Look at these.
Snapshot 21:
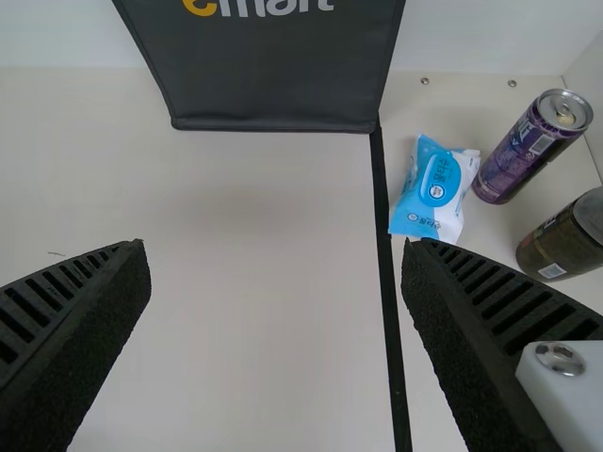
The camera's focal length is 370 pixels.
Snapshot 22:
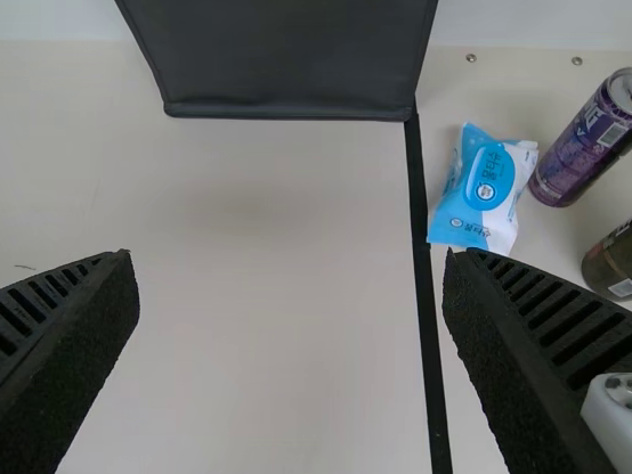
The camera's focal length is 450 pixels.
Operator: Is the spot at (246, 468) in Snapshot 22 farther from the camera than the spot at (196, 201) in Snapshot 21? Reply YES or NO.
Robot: NO
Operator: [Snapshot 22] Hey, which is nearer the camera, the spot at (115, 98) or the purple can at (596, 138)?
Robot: purple can at (596, 138)
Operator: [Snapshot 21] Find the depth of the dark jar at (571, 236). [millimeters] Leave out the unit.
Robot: 370
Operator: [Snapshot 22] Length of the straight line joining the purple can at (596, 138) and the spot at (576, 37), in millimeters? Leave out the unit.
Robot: 273
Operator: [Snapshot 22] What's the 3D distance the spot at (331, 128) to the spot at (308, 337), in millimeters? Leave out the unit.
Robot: 254
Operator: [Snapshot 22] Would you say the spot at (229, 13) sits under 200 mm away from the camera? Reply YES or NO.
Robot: NO
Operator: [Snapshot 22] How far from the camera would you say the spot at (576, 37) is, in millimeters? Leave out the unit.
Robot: 585
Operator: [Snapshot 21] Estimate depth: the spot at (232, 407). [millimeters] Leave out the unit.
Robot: 391
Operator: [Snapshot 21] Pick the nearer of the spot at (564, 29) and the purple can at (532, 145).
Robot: purple can at (532, 145)
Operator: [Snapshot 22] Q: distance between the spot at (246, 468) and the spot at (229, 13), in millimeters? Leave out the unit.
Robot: 417
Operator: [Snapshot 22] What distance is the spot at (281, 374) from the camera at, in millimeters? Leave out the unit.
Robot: 422
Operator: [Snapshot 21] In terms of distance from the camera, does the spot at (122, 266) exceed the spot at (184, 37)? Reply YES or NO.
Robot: NO
